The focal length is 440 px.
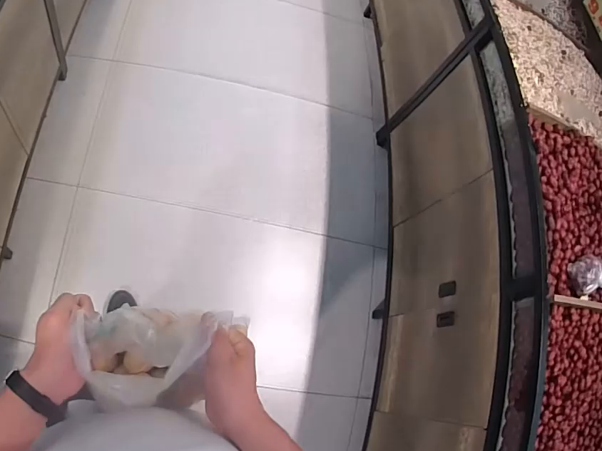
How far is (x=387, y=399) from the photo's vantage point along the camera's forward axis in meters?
1.47

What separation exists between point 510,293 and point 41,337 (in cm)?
109.1

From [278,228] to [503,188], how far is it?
90.3 centimetres

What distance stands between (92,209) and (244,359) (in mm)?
1254

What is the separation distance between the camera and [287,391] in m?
1.51

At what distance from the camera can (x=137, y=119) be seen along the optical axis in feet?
5.35

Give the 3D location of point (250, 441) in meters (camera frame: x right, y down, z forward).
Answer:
(-0.040, 0.227, 0.425)

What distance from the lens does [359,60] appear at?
6.981ft

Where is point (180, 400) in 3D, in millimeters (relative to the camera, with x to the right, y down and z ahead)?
(-142, 224, 512)

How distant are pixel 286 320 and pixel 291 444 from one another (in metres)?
1.21

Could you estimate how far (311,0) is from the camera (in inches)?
85.92

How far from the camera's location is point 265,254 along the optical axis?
66.29 inches

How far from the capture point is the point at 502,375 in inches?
39.62

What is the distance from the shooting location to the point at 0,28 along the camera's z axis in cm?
84.6

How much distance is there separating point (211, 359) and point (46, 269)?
1212mm

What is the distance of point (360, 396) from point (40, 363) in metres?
1.47

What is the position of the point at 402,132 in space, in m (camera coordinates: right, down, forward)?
(0.453, -0.383, 1.811)

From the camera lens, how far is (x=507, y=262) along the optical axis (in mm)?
1112
